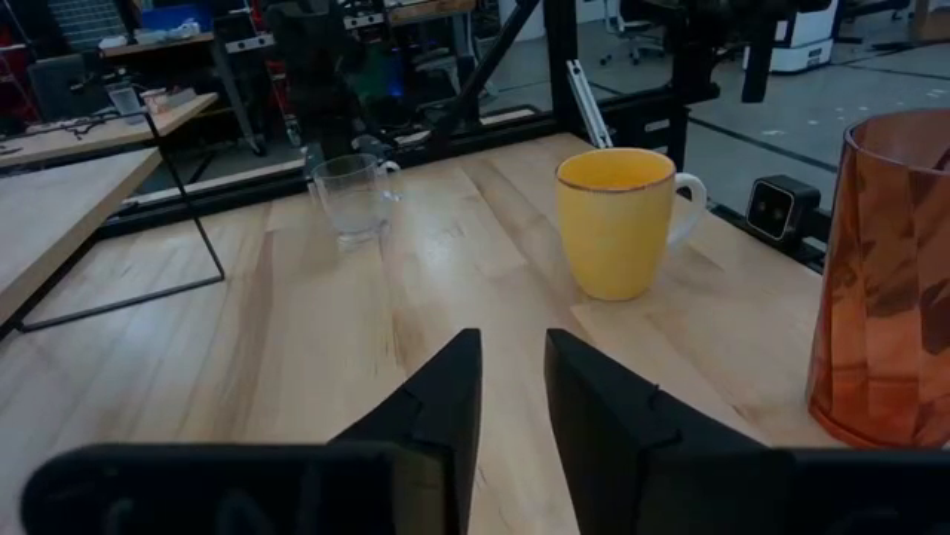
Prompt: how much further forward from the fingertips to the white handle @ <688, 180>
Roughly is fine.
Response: ~29 centimeters

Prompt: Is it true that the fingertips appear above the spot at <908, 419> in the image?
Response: yes

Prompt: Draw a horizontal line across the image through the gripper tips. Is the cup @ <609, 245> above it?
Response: yes

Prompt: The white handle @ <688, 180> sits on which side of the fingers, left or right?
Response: right

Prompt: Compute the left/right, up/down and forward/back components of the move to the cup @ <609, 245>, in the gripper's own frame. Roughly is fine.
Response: right by 9 centimeters, down by 5 centimeters, forward by 25 centimeters

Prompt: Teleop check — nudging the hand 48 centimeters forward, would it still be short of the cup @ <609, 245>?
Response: no

